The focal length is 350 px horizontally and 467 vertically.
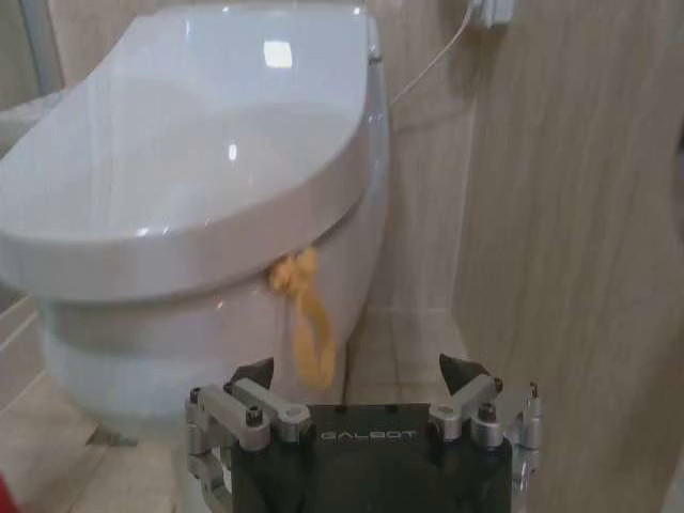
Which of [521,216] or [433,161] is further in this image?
[433,161]

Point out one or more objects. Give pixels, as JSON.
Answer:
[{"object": "yellow tie", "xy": [305, 321]}]

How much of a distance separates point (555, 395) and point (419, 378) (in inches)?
12.14

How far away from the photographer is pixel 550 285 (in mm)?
561

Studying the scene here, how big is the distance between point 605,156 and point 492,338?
40.2 centimetres

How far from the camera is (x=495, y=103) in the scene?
78.2cm

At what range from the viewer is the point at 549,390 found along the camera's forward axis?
555 mm

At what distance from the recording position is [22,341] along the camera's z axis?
2.682 ft

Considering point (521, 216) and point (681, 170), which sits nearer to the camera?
point (681, 170)

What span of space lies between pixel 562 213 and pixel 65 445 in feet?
2.99

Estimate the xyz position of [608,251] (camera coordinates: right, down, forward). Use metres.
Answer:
(0.339, -0.010, 0.436)

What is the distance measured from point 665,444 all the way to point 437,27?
2.331 ft

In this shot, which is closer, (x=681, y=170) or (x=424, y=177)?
(x=681, y=170)

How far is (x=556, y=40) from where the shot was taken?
562mm

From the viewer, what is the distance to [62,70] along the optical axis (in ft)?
2.73

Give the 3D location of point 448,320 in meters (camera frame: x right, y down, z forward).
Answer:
(0.281, 0.118, 0.930)

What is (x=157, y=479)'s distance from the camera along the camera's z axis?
576 millimetres

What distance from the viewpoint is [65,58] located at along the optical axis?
0.82 meters
